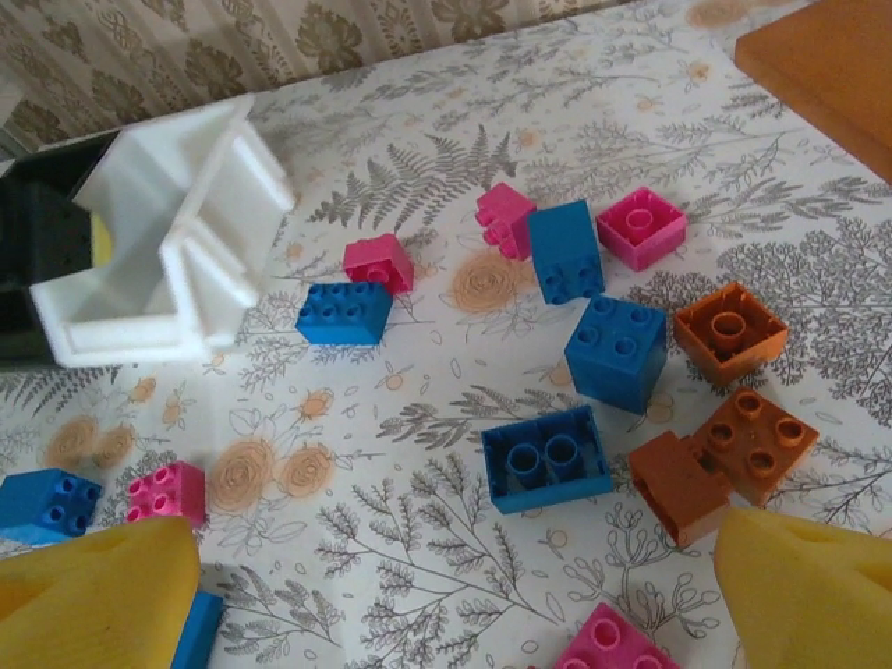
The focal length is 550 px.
### If this photo were printed across a two-page spread, which page would the orange-brown lego at pixel column 726, row 331 be on, right or left?
A) left B) right
B

### In a photo editor, should I drag the orange-brown lego at pixel column 726, row 331 right or left to bring it horizontally closer to the blue lego at pixel column 547, row 460?
A) left B) right
A

### Which of the blue lego at pixel column 547, row 460 or the magenta brick at pixel column 643, row 229 would a wiper moving upward from the image's bottom border reach sooner?
A) the magenta brick B) the blue lego
B

### If someone wants to set a spoon beside the magenta brick at pixel column 643, row 229 on the same side as the gripper, which side, left or right, in the camera's view should they use?
A) right B) left
B

